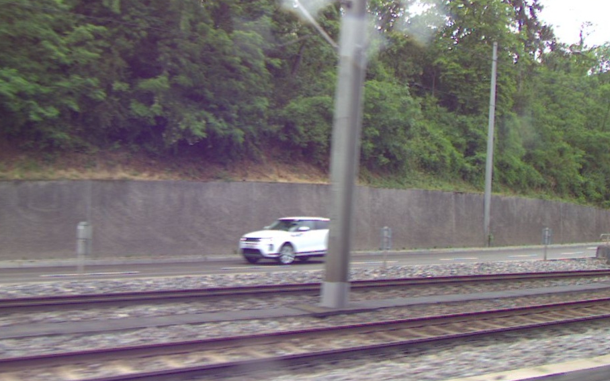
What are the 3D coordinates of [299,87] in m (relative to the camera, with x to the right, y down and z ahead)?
(-0.34, -4.69, 32.00)

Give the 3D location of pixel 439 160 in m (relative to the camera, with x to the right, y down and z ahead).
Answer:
(7.70, -1.63, 40.54)

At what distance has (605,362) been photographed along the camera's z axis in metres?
7.64

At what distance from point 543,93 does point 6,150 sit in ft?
144

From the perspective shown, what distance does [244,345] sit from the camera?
8633 mm

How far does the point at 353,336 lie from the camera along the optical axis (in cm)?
968

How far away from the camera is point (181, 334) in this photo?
352 inches

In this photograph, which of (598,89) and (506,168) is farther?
(598,89)

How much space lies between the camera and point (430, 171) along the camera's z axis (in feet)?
132

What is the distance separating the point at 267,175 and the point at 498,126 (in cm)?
2440

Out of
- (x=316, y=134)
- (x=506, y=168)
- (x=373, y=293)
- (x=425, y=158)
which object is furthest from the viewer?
(x=506, y=168)

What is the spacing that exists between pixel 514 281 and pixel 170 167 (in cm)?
1400

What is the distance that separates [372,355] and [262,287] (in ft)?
15.5

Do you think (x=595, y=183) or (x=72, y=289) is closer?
(x=72, y=289)

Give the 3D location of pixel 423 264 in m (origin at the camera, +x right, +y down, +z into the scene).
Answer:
(3.49, 2.15, 20.54)

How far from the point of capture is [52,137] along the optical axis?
22.6 m

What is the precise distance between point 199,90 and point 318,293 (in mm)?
17572

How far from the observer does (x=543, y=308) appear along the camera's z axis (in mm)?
13708

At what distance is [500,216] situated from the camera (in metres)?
42.2

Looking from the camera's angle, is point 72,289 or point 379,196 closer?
point 72,289

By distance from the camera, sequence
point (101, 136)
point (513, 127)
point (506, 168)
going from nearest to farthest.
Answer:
point (101, 136) → point (506, 168) → point (513, 127)

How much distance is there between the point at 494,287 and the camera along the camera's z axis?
15547 millimetres

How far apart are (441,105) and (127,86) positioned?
87.4ft
